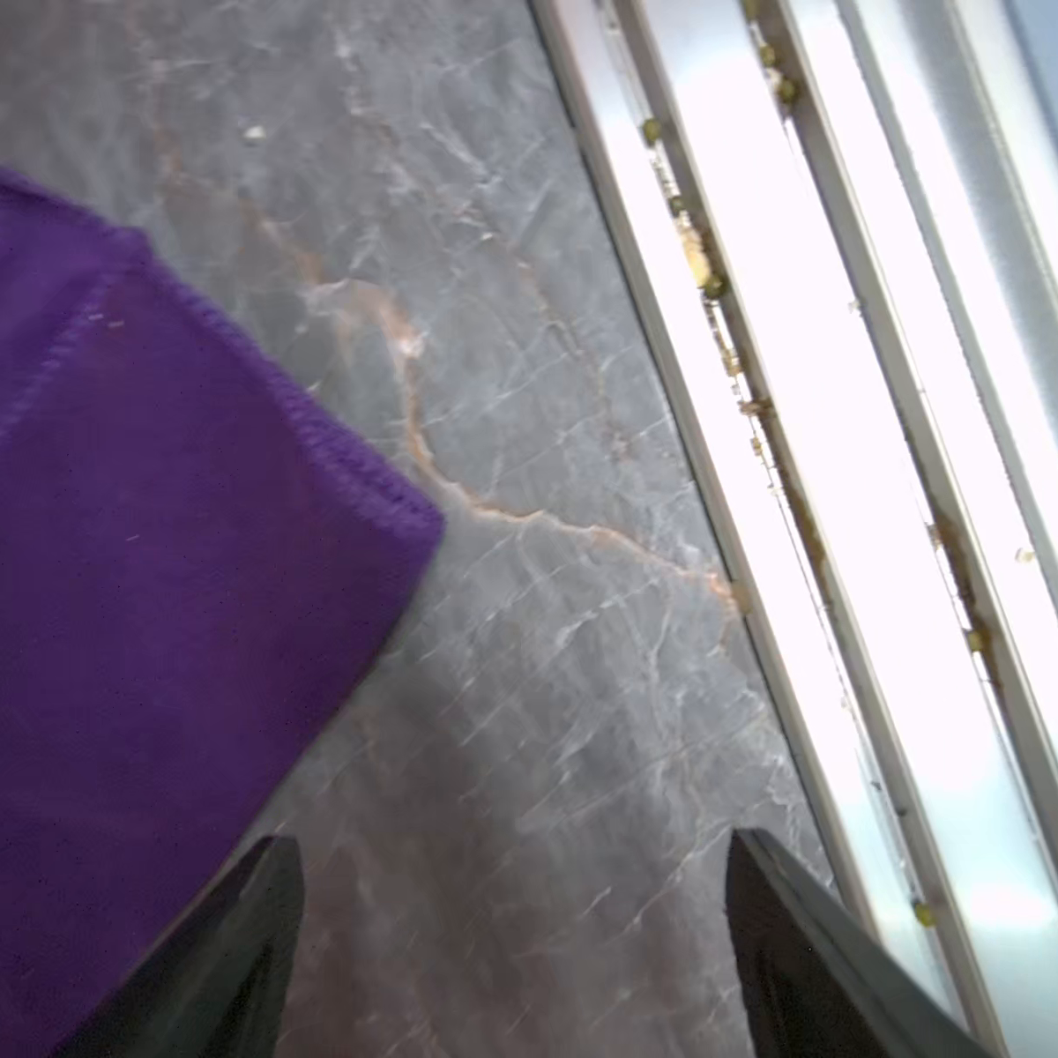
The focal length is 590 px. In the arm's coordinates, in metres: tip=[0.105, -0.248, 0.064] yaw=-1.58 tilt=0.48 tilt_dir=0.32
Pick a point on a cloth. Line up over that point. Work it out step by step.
Cloth: pixel (152, 553)
Going straight down, the gripper lands at: (551, 731)
Offset right in the image ≈ -0.107 m
Offset up in the image ≈ 0.043 m
Image right, in the arm's axes = (cos(yaw), sin(yaw)) = (cos(-1.58), sin(-1.58)) = (-0.009, -1.000)
Image up, in the arm's axes = (-sin(yaw), cos(yaw)) = (1.000, -0.009)
Move = offset right × image right + offset up × image up = -0.107 × (-0.009, -1.000) + 0.043 × (1.000, -0.009) = (0.044, 0.107) m
Goal = tip + move = (0.105, -0.248) + (0.044, 0.107) = (0.149, -0.141) m
Distance to move = √(0.044² + 0.107²) = 0.116 m
Already lined up (within 0.02 m)? 0.116 ≥ 0.02, so no
